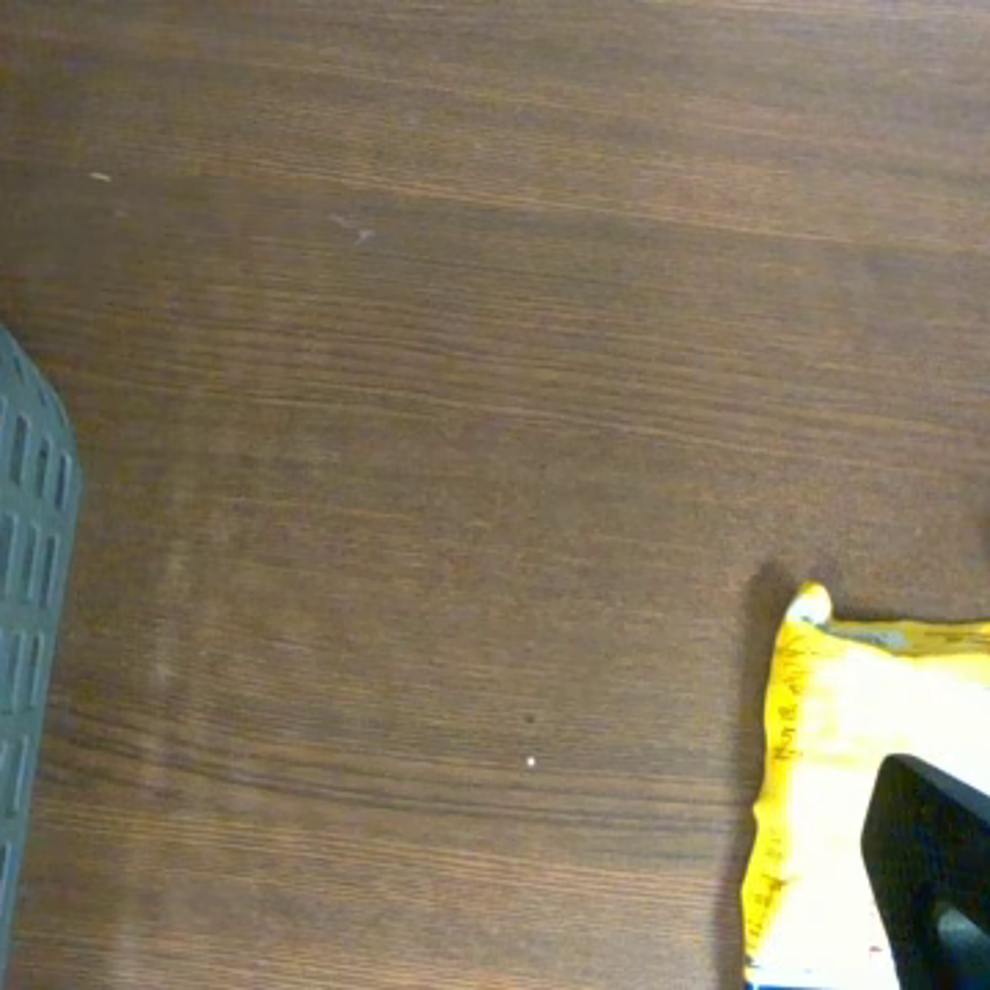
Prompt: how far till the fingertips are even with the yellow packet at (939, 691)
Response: Approx. 20.5 centimetres

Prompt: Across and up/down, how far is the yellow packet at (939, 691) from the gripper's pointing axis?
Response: 19.7 centimetres to the right, 14.7 centimetres down

